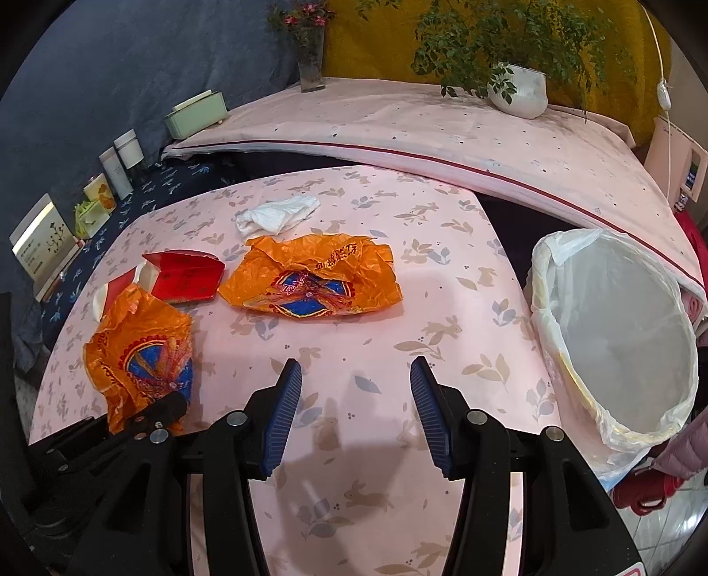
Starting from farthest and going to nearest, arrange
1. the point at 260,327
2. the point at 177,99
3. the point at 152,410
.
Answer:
the point at 177,99
the point at 260,327
the point at 152,410

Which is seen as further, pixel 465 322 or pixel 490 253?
pixel 490 253

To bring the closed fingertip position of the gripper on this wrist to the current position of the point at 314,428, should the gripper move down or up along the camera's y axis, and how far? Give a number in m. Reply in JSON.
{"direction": "down", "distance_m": 0.048}

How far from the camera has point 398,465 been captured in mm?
142

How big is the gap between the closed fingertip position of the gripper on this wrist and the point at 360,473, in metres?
0.070

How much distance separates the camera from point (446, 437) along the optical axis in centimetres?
7.2

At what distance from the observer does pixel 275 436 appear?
7.7 cm

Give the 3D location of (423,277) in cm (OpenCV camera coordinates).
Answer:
(5.8, -1.8, 23.0)

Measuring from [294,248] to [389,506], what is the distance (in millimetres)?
225

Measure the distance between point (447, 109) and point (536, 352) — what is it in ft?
1.827

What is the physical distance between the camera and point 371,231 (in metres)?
0.276

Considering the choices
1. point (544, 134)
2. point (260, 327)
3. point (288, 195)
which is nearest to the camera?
point (260, 327)

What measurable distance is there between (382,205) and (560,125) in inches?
24.67

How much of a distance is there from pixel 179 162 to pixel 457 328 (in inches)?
37.33

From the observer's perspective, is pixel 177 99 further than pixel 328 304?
Yes

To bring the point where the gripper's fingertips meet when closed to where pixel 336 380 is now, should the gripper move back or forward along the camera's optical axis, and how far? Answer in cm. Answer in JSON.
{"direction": "forward", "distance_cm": 5.3}

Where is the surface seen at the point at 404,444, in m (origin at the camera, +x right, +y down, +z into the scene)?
(0.030, 0.090, 0.150)

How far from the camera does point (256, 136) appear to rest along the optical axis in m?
0.458

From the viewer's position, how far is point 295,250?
0.251 m

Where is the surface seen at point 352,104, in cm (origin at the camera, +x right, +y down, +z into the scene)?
(-0.8, -47.7, 55.5)

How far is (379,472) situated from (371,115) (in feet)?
1.845

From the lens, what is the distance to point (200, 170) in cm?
59.0

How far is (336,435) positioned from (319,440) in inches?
0.44

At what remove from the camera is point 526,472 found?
2.48 inches

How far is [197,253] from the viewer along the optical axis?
23.4 centimetres

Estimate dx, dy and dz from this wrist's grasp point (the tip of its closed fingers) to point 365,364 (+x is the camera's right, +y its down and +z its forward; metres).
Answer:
(0.006, 0.010, 0.059)

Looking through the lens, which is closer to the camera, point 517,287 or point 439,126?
point 517,287
